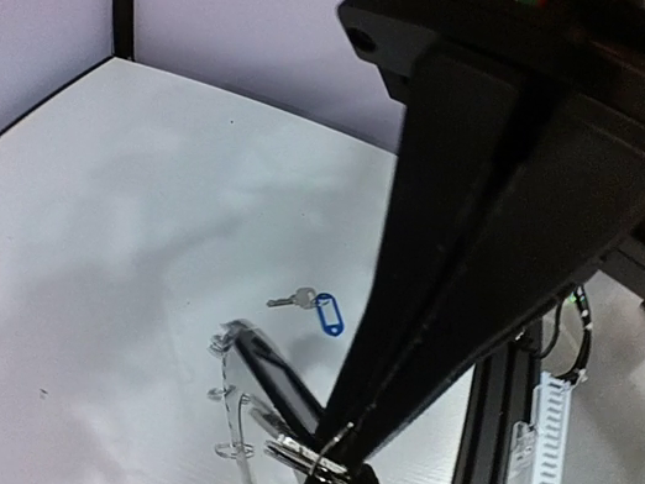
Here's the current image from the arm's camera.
Q: Along the viewing direction, how far away is the surface at (x=183, y=182) (mm)?
A: around 502 millimeters
Q: Which is more close to camera, the surface at (x=199, y=158) or the surface at (x=177, y=354)?
A: the surface at (x=177, y=354)
Q: How far off is the surface at (x=515, y=17) from whoever took this picture (mm)?
A: around 59 millimeters
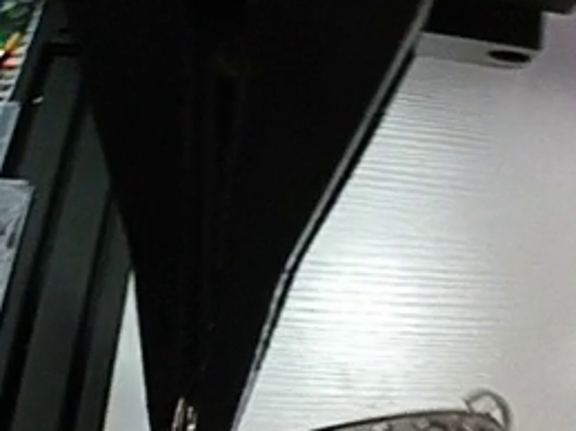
Q: Along the viewing direction, how far away is the surface at (x=58, y=305) (mm)?
A: around 350 millimeters
Q: Which is more close to camera, the surface at (x=130, y=56) or the surface at (x=312, y=312)?
A: the surface at (x=130, y=56)
Q: How far off is the surface at (x=574, y=307) from whoever took this picture (mm)?
A: around 375 millimeters
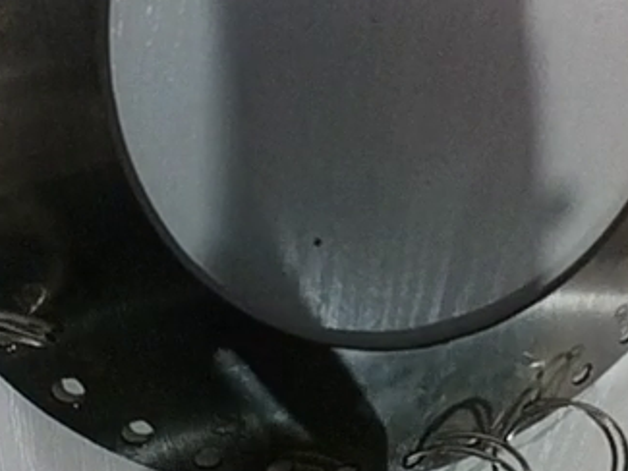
Q: Along the viewing direction, how far away is the surface at (x=323, y=379) (mm)?
A: around 89 millimeters
Q: How far off is the surface at (x=460, y=97) from whoever took this picture (mm)?
A: around 79 millimeters
